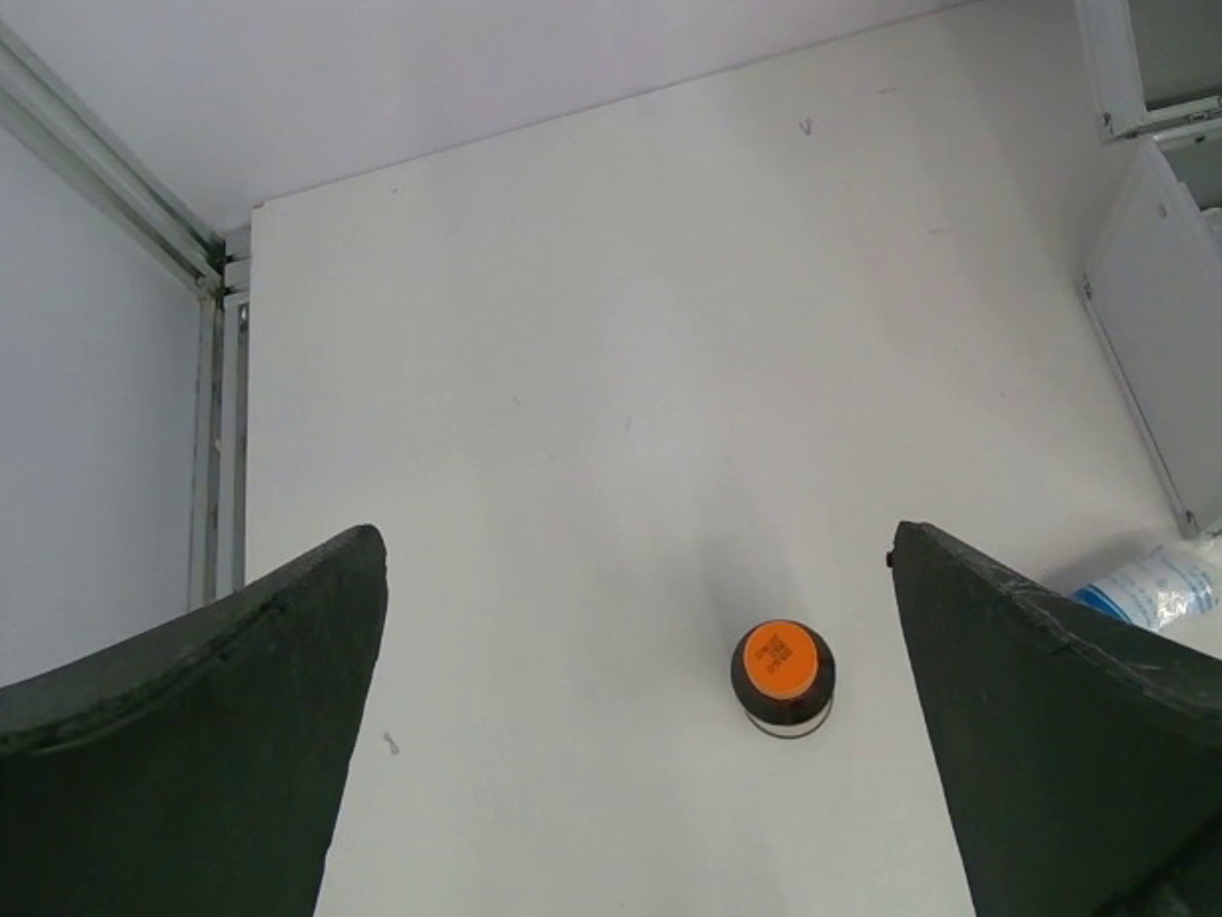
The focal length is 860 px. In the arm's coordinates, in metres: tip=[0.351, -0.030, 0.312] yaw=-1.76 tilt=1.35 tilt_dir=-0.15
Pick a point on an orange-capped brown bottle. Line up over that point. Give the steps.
Orange-capped brown bottle: at (783, 672)
Where the gripper would land: (759, 754)
Error right in the picture ≈ 0.017 m
Error up in the picture ≈ 0.019 m
Picture right, in the arm's axes = (cos(yaw), sin(yaw)) = (cos(-1.76), sin(-1.76)) = (-0.188, -0.982)
Picture up, in the arm's axes = (-sin(yaw), cos(yaw)) = (0.982, -0.188)
Move = error right × picture right + error up × picture up = 0.017 × (-0.188, -0.982) + 0.019 × (0.982, -0.188) = (0.015, -0.020) m
Target = tip + move = (0.351, -0.030) + (0.015, -0.020) = (0.366, -0.050) m
Length of the move = √(0.015² + (-0.020)²) = 0.025 m
Lined up before the move (within 0.02 m)? 0.025 ≥ 0.02, so no
